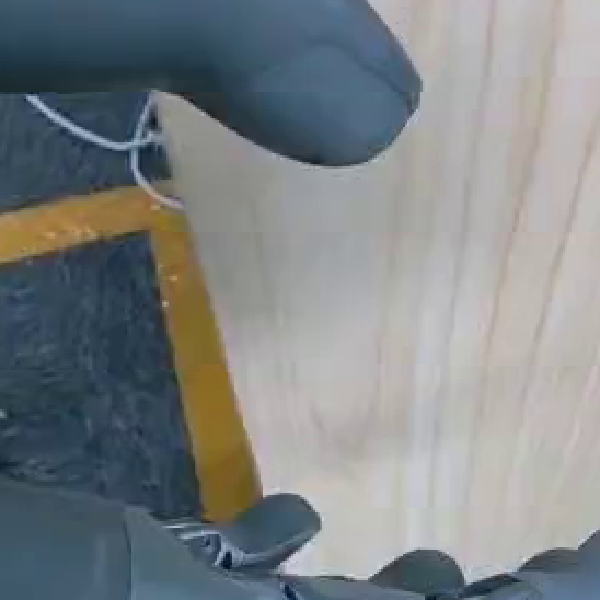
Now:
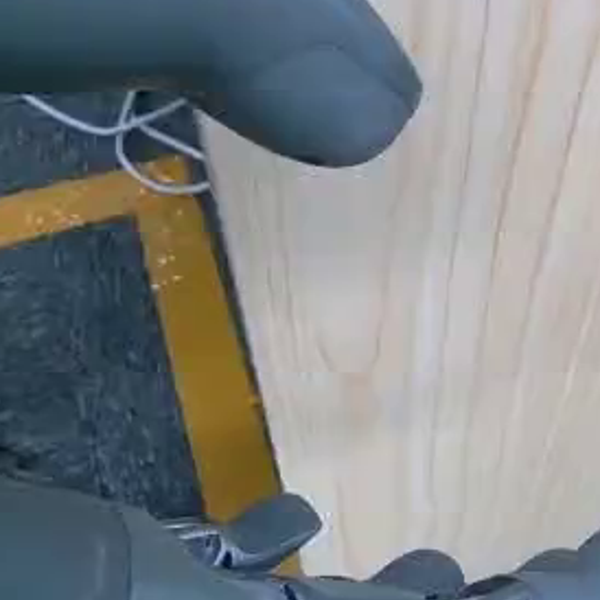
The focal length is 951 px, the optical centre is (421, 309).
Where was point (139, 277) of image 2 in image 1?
[148, 294]
